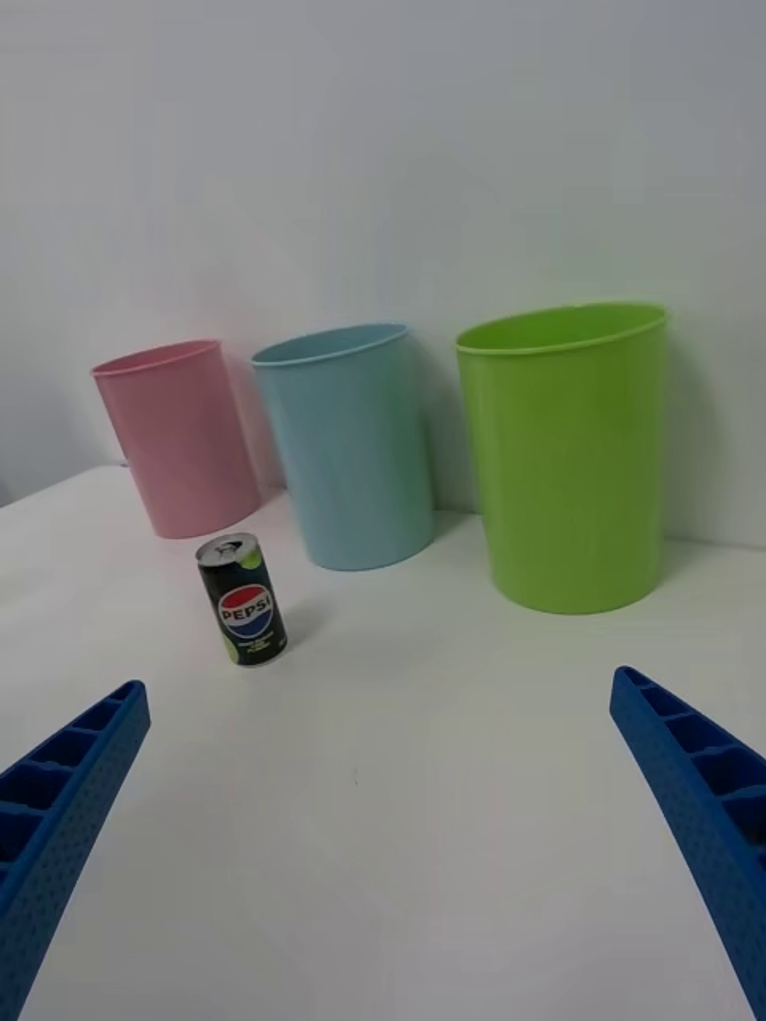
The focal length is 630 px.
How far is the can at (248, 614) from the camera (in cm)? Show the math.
Actual size ≈ 11.2 cm
Edge pixels: (222, 536), (264, 662)
Size in the image = sqrt((264 - 222)^2 + (662 - 536)^2) = 133 px
Distance = focal length * actual size / size in the image = 630 * 11.2 / 133 = 53.1 cm
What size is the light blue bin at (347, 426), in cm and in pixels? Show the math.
Actual size ≈ 26.7 cm
Edge pixels: (327, 330), (364, 568)
Size in the image = sqrt((364 - 327)^2 + (568 - 330)^2) = 241 px
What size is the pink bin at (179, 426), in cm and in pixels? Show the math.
Actual size ≈ 26.4 cm
Edge pixels: (153, 348), (201, 533)
Size in the image = sqrt((201 - 153)^2 + (533 - 348)^2) = 191 px
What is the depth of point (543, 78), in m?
0.488
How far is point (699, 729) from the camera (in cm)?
12.2
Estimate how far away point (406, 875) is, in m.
0.336
